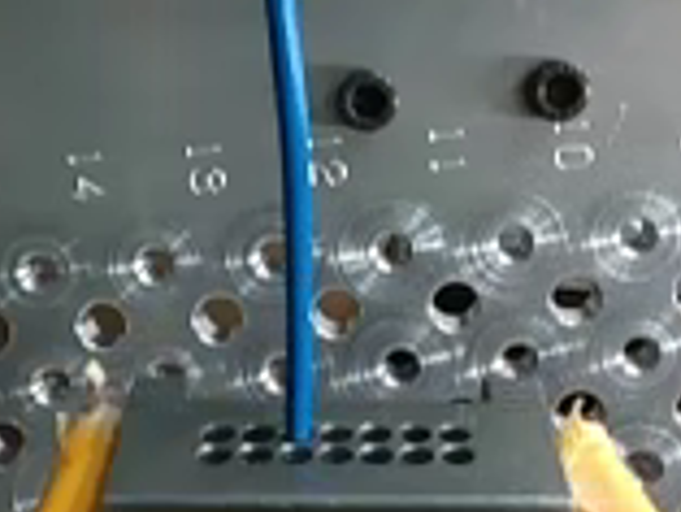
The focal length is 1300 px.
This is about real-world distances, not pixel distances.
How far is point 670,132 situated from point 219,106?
73 millimetres

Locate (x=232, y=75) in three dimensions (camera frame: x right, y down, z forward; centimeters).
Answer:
(-1.8, -2.9, 21.2)

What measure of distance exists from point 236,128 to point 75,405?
0.06m

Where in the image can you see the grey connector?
(336,475)

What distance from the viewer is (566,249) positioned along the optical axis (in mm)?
216

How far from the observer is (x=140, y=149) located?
0.21 meters

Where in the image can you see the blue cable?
(288,45)

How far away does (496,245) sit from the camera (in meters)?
0.22

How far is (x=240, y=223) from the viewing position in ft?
0.71

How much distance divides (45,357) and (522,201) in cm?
8.5

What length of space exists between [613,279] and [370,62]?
5.4 centimetres

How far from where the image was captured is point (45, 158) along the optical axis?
0.708 ft

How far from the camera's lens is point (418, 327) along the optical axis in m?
0.22

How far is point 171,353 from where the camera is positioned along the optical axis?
222mm

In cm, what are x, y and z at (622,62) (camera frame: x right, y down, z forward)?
(4.5, -3.1, 21.0)

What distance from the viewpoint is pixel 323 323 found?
0.22 metres
